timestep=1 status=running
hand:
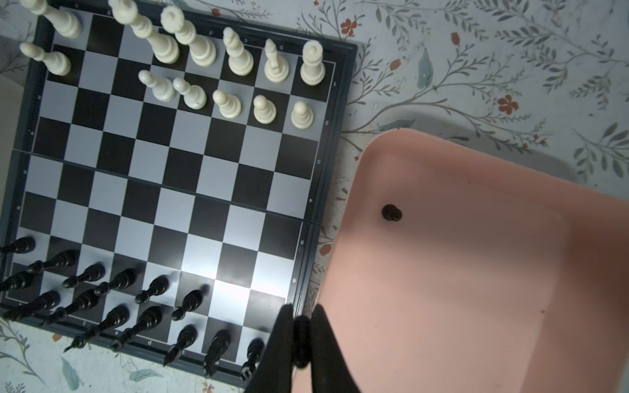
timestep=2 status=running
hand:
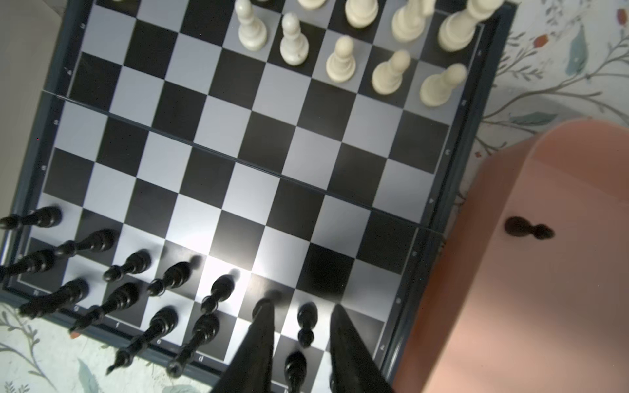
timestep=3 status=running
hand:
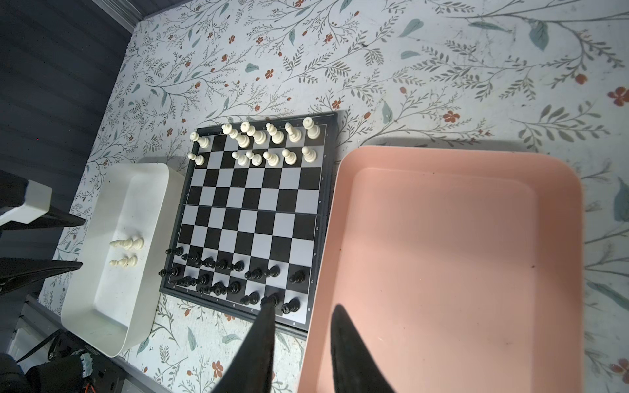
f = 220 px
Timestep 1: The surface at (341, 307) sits 18 centimetres from the camera.
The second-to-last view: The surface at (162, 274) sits 13 centimetres from the camera.
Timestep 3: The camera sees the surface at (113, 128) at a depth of 54 centimetres.
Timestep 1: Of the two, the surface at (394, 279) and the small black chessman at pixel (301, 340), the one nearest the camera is the small black chessman at pixel (301, 340).
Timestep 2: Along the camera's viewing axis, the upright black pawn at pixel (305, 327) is 12 centimetres out.
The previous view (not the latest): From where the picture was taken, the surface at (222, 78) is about 13 centimetres away.
